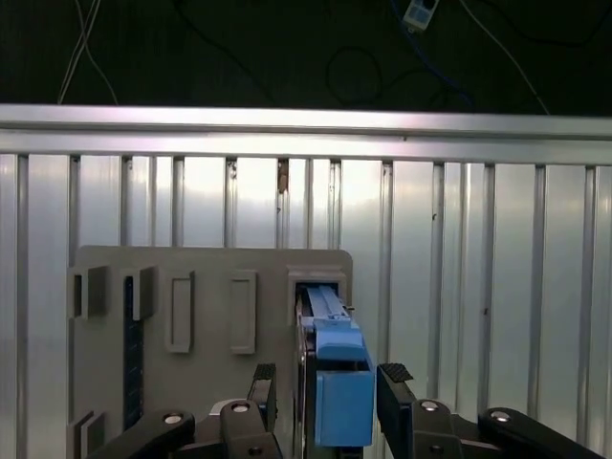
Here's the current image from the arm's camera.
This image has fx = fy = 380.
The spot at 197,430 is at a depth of 10.7 cm.
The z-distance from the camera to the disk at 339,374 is 13.2 cm.
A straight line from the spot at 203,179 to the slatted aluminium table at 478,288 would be 22.8 cm long.
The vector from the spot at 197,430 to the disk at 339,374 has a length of 5.0 cm.
